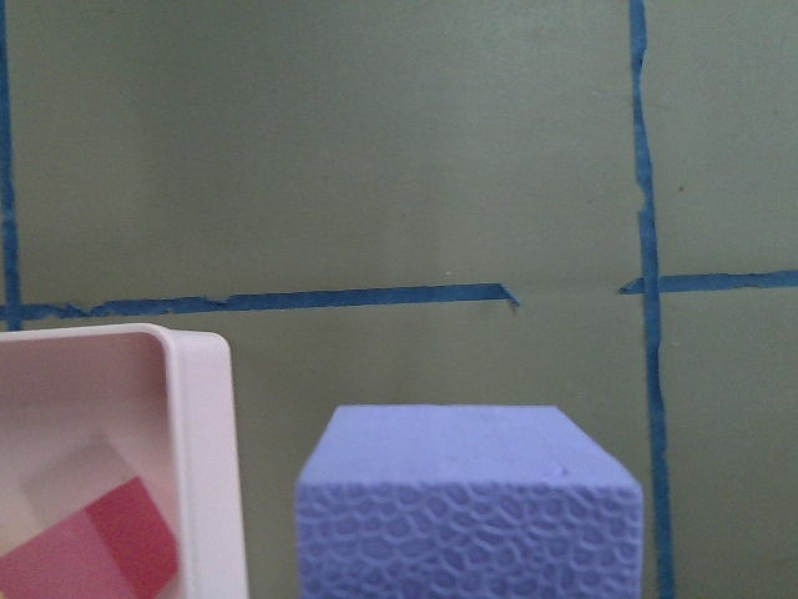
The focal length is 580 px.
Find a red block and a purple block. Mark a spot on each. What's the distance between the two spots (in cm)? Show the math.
Red block: pixel (112, 549), depth: about 30.2 cm
Purple block: pixel (428, 502), depth: about 9.2 cm
Offset across the image: about 18.5 cm
Depth offset = 30.2 - 9.2 = 21.0 cm
Total distance = sqrt(offset across the image^2 + depth offset^2) = sqrt(18.5^2 + 21.0^2) = 28.0 cm
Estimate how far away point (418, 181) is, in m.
0.36
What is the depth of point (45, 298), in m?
0.36
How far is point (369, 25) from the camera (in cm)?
35.9
